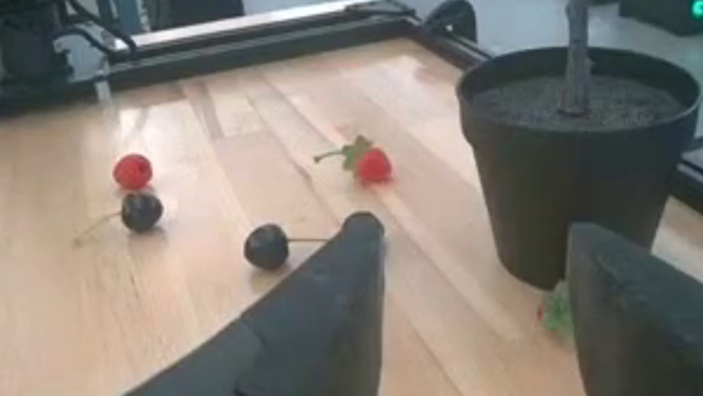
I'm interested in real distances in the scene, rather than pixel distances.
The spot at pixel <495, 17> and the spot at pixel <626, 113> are 2774 millimeters apart.
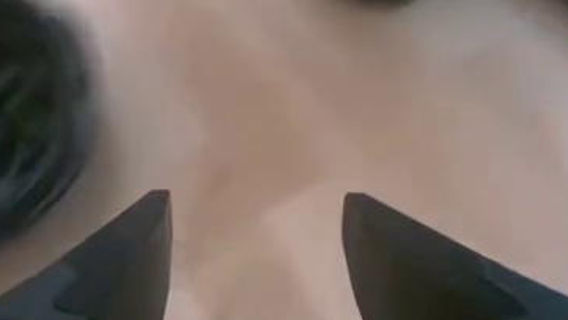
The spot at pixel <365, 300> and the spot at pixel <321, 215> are 169 millimeters apart.
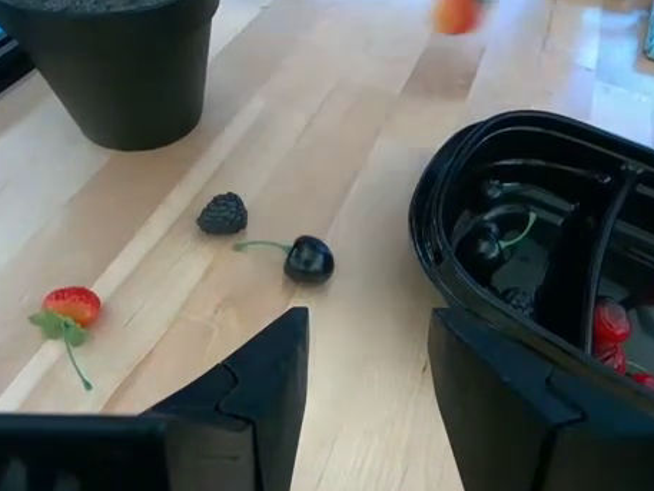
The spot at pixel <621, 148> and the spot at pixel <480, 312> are 149 millimeters apart.
